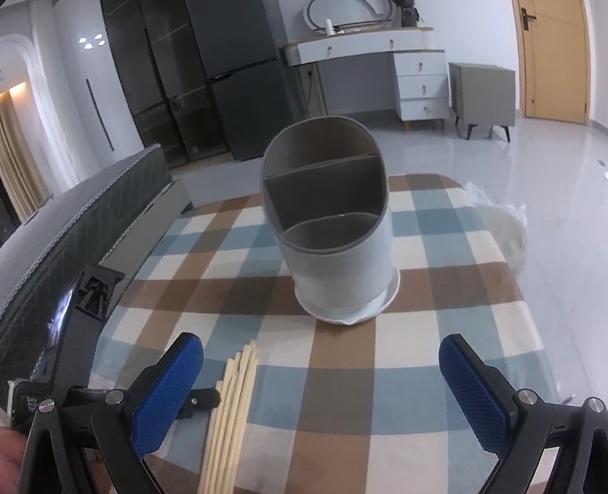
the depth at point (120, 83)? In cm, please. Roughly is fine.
approx. 164 centimeters
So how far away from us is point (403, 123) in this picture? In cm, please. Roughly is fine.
approx. 183 centimeters
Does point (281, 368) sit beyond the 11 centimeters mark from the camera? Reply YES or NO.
YES
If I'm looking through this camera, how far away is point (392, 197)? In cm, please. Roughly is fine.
approx. 44 centimeters
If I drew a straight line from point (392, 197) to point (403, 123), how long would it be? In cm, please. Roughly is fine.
approx. 170 centimeters
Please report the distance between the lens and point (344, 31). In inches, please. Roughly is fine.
approx. 61 inches
